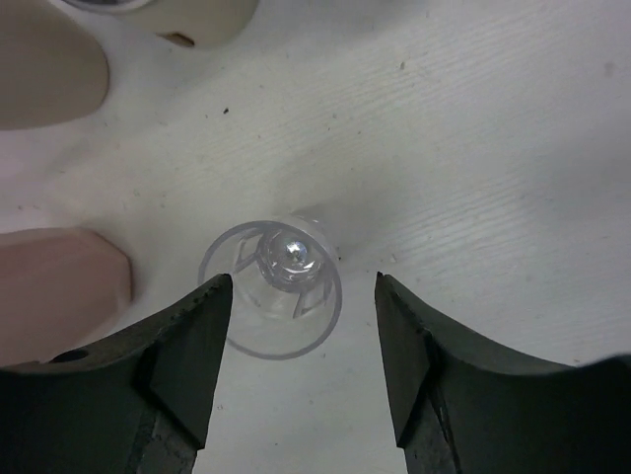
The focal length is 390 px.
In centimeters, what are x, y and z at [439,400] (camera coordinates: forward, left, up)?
(8.3, -2.6, -3.5)

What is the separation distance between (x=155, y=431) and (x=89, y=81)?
0.20 meters

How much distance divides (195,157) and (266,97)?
2.18 inches

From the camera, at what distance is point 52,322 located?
0.582ft

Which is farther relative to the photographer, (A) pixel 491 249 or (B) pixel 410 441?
(A) pixel 491 249

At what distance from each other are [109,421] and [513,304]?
0.21 metres

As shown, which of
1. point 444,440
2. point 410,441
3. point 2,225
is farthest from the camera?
point 2,225

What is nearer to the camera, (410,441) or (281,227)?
(410,441)

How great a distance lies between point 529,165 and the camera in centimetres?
20.2

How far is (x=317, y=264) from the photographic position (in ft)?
0.76

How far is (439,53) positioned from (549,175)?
8.6 cm

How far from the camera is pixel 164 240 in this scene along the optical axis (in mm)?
242

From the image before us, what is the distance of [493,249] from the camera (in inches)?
8.47

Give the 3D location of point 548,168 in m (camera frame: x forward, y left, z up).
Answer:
(0.201, -0.120, 0.038)

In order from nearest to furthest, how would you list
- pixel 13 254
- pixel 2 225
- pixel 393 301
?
pixel 393 301 → pixel 13 254 → pixel 2 225

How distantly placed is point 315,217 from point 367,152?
0.154 ft

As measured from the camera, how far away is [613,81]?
0.19 m

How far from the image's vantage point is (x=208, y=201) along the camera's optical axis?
23.2 cm

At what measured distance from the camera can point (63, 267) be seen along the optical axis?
195 mm

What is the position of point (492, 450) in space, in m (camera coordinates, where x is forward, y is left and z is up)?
(0.062, -0.028, -0.034)

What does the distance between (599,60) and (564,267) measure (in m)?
0.11

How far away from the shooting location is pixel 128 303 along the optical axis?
0.25 meters

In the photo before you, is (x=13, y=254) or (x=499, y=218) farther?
(x=499, y=218)
